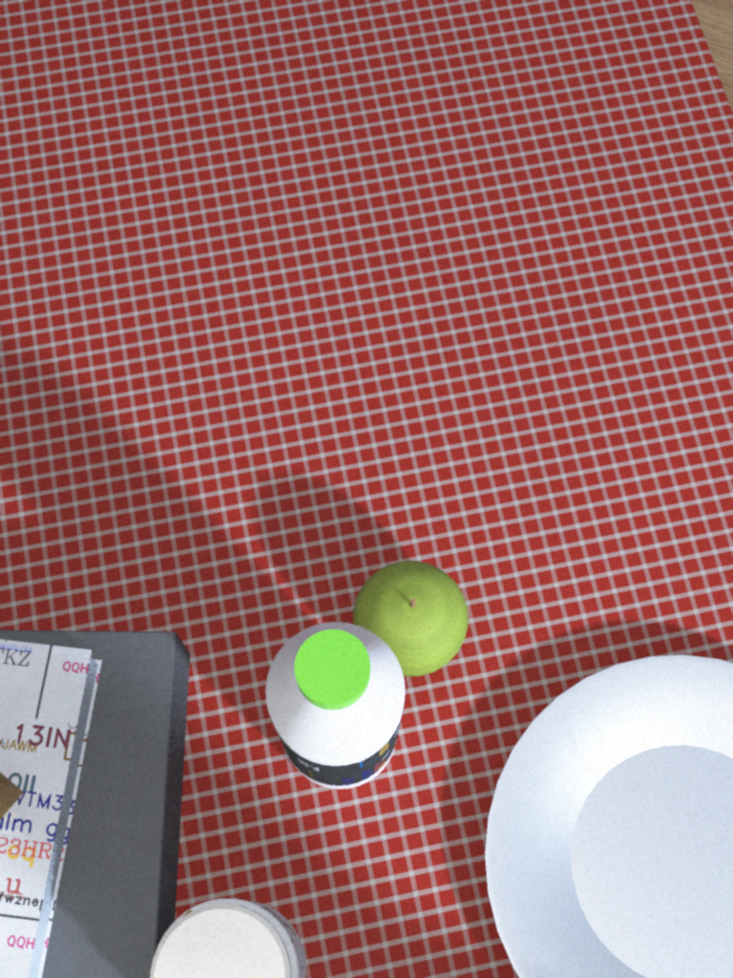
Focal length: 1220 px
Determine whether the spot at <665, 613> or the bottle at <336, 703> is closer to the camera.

the bottle at <336, 703>

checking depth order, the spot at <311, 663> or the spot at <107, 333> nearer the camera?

the spot at <311, 663>

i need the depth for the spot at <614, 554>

67.4 cm

